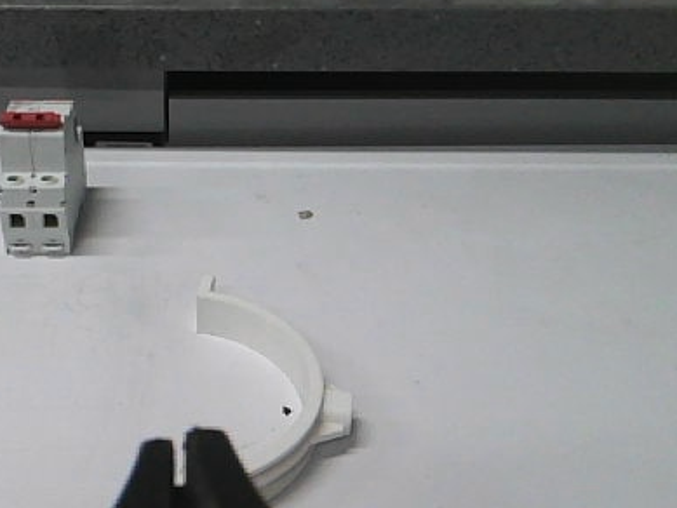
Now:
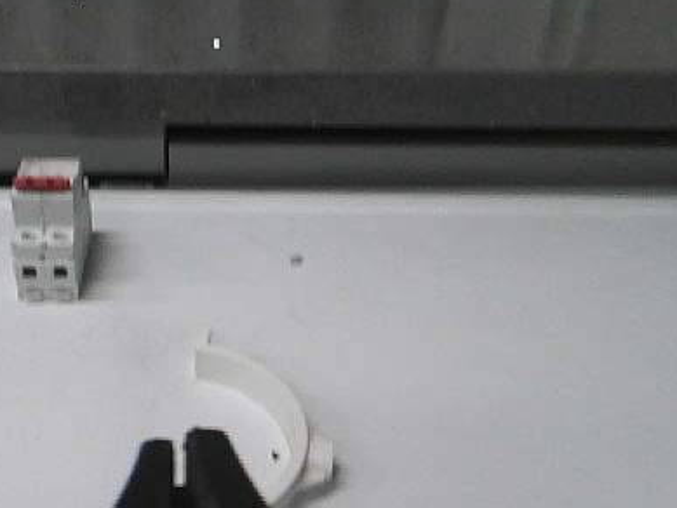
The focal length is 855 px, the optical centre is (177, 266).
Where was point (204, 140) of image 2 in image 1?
[206, 91]
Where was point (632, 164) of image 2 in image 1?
[663, 117]
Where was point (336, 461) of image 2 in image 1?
[355, 414]
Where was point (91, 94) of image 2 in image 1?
[85, 38]
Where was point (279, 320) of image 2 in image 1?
[288, 273]
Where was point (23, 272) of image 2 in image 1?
[10, 220]
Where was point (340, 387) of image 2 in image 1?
[355, 339]
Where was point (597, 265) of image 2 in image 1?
[630, 217]
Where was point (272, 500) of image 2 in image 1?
[283, 450]
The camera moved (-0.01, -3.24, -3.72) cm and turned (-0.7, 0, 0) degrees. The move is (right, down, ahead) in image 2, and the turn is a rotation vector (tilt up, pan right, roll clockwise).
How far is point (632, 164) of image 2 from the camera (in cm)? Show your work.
Same point in image 1: (663, 117)
Lens distortion: small
Corrected for the turn = (663, 117) rotated by (0.7, 0, 0) degrees = (664, 106)
Disparity in y = 106 - 164 = -58 px
Pixels from centre = 106 - 266 = -160 px
Depth = (focal length * move down - pixels from centre * move ahead) / disparity = (855 * (-3.24) - (-160) * (-3.72)) / (-58) = (-2770.2 - 595.2) / (-58) = -3365.4 / (-58) = 58.0 cm
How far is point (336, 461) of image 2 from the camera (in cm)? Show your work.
Same point in image 1: (355, 414)
Lens distortion: small
Corrected for the turn = (355, 414) rotated by (0.7, 0, 0) degrees = (355, 403)
Disparity in y = 403 - 461 = -58 px
Pixels from centre = 403 - 266 = 137 px
Depth = (focal length * move down - pixels from centre * move ahead) / disparity = (855 * (-3.24) - 137 * (-3.72)) / (-58) = (-2770.2 - (-509.64)) / (-58) = -2260.56 / (-58) = 39.0 cm
